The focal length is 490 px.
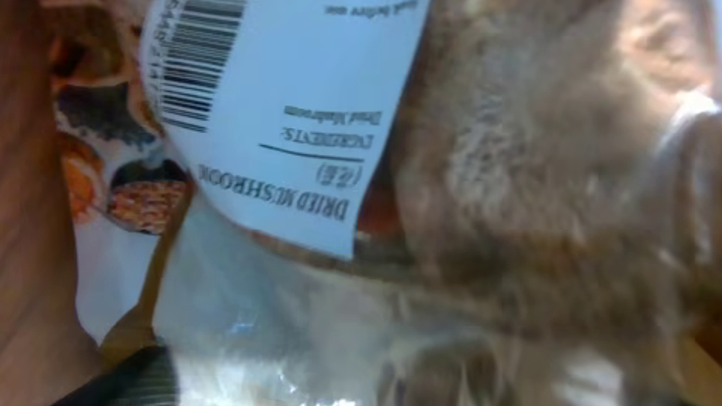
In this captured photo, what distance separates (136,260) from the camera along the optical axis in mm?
96

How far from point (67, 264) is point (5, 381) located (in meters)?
0.030

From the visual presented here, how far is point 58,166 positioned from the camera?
3.69 inches

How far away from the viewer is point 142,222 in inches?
3.73

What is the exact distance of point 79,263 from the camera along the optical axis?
0.319 feet

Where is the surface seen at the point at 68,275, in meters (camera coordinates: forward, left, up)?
(0.098, 0.056, -0.014)

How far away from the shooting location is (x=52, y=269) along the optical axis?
0.098 m

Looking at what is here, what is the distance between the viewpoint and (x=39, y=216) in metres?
0.096

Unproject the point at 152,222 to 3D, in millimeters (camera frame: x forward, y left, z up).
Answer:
(95, 39, -4)

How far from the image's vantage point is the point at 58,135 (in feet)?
0.305

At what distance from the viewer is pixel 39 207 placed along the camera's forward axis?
0.095 metres

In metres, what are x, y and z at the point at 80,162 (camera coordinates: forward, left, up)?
(0.093, 0.051, 0.007)

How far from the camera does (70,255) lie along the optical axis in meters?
0.097
